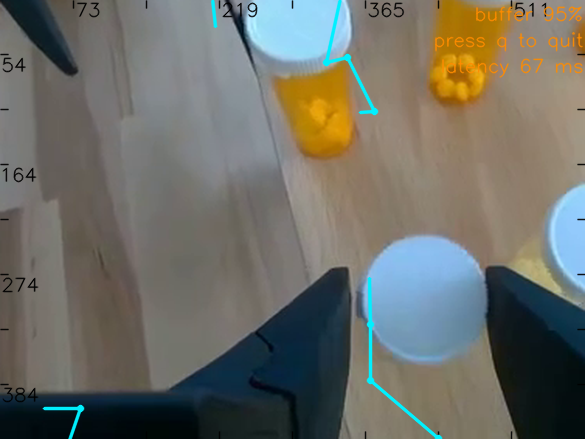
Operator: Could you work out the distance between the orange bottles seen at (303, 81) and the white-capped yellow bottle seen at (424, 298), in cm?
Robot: approximately 6.5 cm
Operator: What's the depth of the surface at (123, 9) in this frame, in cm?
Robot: approximately 40.1 cm
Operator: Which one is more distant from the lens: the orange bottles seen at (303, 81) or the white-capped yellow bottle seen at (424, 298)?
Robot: the orange bottles
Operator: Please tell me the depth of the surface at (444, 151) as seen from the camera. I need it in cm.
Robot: approximately 17.1 cm
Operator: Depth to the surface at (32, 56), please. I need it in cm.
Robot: approximately 39.9 cm
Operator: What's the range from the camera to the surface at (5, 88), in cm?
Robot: approximately 39.3 cm
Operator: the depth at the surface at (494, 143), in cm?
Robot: approximately 16.8 cm
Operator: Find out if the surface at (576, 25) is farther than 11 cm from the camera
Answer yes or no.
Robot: yes
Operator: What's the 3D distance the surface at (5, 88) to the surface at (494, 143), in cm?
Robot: approximately 36.0 cm
